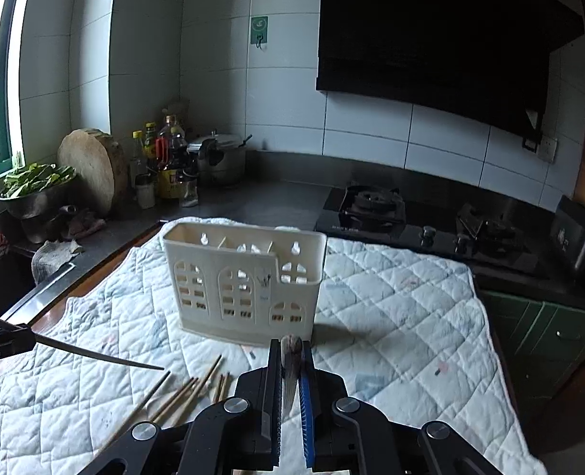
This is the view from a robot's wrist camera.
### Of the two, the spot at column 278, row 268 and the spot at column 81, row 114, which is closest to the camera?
The spot at column 278, row 268

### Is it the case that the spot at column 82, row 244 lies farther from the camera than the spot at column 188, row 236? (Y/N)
Y

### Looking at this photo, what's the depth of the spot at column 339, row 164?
44.1 inches

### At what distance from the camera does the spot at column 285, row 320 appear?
13.8 inches

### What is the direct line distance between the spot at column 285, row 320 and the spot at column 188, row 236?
6.7 inches

